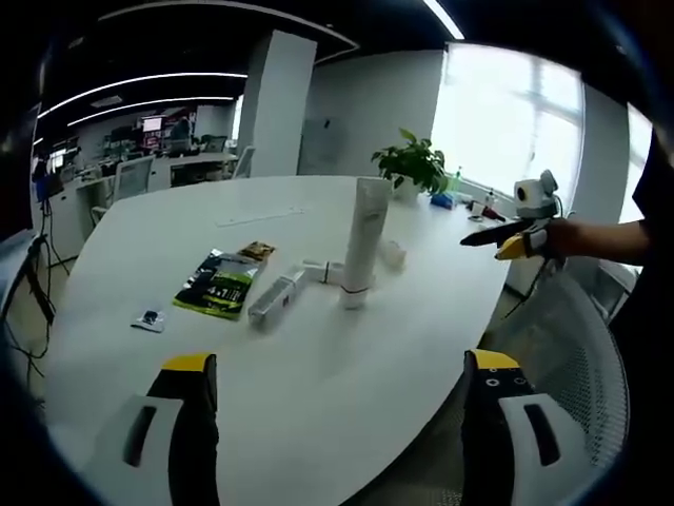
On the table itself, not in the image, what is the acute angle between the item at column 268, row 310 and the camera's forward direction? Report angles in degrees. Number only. 18
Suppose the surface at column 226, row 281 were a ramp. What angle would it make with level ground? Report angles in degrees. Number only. 2
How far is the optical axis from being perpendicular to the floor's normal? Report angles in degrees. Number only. 28
